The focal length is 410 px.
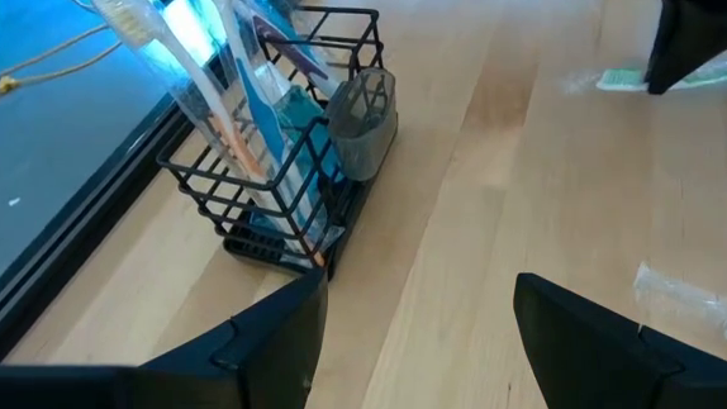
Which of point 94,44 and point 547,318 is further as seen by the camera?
point 94,44

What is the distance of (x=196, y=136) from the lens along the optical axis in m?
0.386

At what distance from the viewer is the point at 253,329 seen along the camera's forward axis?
7.0 centimetres

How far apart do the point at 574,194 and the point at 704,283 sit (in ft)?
0.297

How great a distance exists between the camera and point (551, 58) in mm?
366

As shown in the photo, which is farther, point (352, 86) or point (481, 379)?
point (352, 86)

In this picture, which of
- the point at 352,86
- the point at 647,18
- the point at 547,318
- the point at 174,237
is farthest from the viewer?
the point at 647,18

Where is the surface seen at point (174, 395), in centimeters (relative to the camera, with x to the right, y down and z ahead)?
(-2.0, 2.0, 4.3)

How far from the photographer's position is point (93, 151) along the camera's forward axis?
1784 mm

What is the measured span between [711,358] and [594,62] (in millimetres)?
360

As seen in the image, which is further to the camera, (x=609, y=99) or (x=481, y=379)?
(x=609, y=99)

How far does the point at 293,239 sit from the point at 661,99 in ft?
1.005

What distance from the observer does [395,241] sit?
281 mm

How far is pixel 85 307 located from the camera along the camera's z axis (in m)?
0.294

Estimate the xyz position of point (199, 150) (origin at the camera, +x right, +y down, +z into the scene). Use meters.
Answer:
(-0.146, -0.048, 0.374)

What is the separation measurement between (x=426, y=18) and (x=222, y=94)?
31.5cm

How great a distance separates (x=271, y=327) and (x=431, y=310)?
0.624ft

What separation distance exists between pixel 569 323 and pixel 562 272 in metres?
0.188

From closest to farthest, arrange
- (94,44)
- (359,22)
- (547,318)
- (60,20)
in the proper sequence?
(547,318), (359,22), (94,44), (60,20)

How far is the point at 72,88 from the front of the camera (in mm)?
2110

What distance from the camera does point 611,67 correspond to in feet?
1.135

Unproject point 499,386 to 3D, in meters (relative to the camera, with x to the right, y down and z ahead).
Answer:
(0.074, 0.099, 0.214)

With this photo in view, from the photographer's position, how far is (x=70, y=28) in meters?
2.497
